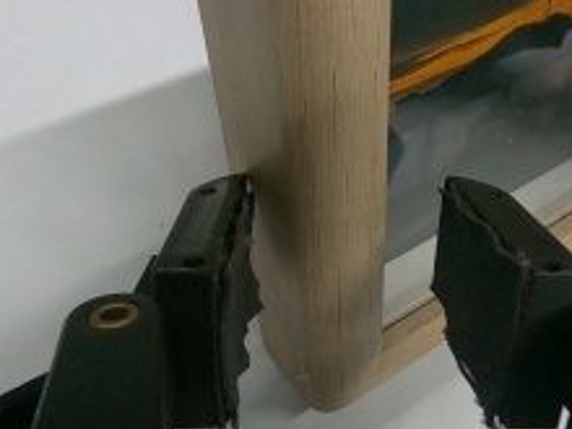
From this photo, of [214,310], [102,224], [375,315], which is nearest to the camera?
[214,310]

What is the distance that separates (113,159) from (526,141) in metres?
0.12

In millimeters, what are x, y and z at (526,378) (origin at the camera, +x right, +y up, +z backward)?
(33, -23, -77)

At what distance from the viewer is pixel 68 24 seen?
19.3cm

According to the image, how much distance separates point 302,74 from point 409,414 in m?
0.10

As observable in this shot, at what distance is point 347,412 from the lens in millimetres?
140

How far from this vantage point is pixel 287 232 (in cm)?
9.4

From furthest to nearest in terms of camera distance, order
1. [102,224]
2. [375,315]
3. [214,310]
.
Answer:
[102,224] > [375,315] > [214,310]

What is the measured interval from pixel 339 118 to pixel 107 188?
0.333 ft

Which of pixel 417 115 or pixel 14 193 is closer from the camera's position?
pixel 417 115

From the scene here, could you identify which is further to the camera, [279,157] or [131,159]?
[131,159]

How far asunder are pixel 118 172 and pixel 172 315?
0.335ft

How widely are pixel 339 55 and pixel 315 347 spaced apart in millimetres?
53

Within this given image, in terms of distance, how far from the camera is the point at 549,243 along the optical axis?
3.09 inches

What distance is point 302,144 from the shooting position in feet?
0.27

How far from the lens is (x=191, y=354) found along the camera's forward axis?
7.5 centimetres

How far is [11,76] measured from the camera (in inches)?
7.05

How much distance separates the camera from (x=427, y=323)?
0.13 metres

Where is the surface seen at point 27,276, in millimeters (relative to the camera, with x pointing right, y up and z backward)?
(-68, -16, -147)

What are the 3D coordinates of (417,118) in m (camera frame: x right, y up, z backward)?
(0.029, 0.021, -0.125)

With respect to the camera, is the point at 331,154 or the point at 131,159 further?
the point at 131,159

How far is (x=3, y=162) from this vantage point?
0.16m

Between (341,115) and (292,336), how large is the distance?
5.0 cm
